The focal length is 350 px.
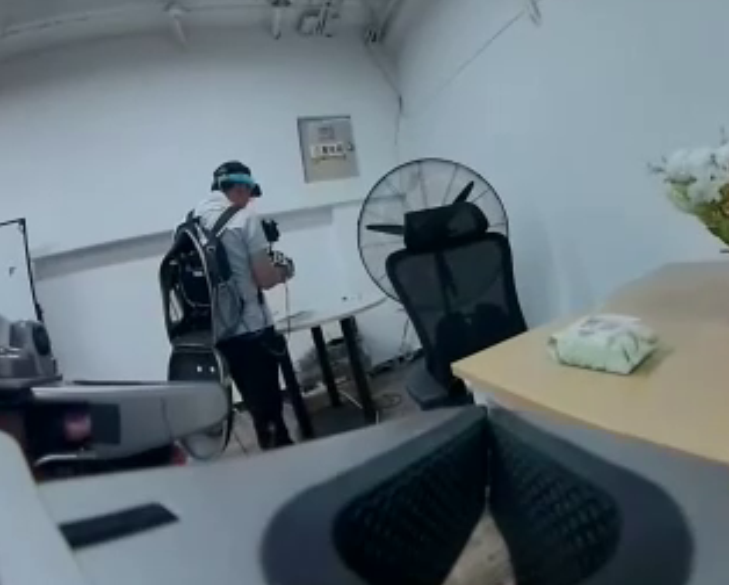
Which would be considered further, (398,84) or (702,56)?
(398,84)

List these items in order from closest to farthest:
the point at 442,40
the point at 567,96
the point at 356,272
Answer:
the point at 567,96 → the point at 442,40 → the point at 356,272

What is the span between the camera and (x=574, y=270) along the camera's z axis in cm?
149.3

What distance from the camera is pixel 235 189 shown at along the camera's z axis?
5.631 feet

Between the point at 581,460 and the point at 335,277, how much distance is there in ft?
9.59

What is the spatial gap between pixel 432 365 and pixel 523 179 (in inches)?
44.95

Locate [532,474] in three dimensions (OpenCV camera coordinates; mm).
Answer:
(42, 51, 84)

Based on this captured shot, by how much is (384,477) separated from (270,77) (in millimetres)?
3277

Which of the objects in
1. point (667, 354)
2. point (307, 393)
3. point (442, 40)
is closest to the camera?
point (667, 354)

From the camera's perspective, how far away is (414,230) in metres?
1.31

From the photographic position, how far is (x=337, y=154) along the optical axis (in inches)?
114.37

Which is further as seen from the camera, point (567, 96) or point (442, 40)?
point (442, 40)

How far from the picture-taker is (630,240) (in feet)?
3.73

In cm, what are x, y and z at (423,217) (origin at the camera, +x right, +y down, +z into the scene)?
(21.7, -28.9, 132.4)

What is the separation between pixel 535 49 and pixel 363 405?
7.460 feet

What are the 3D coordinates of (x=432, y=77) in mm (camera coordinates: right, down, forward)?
(421, -1603, 2316)

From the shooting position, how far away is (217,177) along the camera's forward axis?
67.47 inches

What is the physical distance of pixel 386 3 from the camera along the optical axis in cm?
246.5

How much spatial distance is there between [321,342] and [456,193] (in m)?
1.43

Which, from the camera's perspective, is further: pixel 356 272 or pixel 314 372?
pixel 356 272

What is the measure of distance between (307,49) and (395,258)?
249.8cm

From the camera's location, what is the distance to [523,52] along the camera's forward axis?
56.06 inches

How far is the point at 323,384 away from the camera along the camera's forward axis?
8.789 feet
